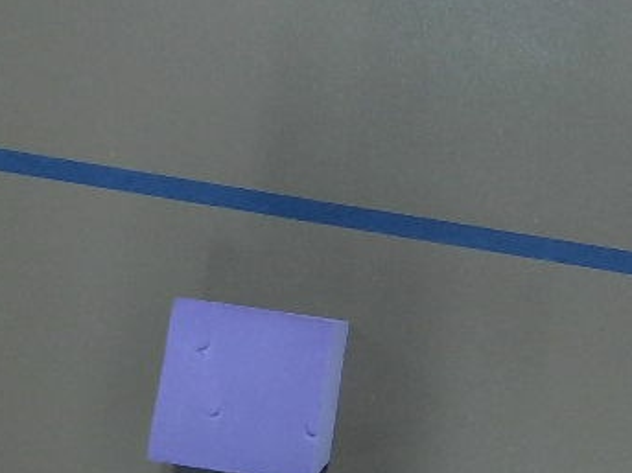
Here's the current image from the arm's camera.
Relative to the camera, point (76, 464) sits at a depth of 38.0 cm.
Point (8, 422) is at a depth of 38.6 cm.
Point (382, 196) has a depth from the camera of 37.6 cm.
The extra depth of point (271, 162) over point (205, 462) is 7.1 cm.
